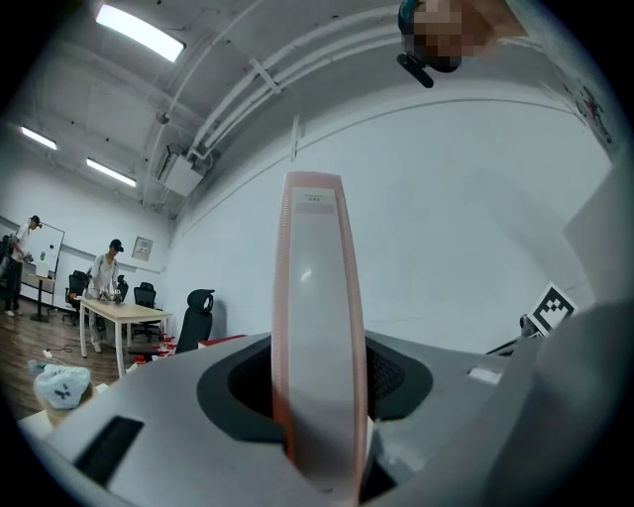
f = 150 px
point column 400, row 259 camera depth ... 484 mm
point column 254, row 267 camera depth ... 888 mm
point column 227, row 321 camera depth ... 909 mm
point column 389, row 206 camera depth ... 552 mm
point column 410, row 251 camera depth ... 473 mm
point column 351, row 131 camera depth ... 774 mm
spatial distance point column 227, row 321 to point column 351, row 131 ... 1511 mm
